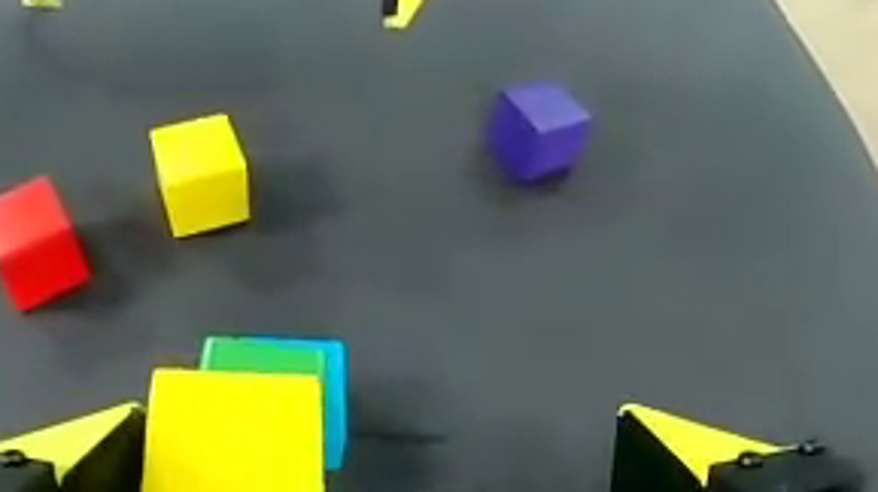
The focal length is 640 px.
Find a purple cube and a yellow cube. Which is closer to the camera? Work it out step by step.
Purple cube: pixel (539, 135), depth ≈ 25.8 cm
Yellow cube: pixel (198, 159), depth ≈ 22.1 cm
Compare the depths: 22.1 < 25.8
Closer: yellow cube
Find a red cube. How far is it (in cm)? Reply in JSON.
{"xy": [37, 259], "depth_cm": 19.0}
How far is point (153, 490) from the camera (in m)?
0.086
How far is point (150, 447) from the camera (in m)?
0.090
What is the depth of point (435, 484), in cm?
18.3
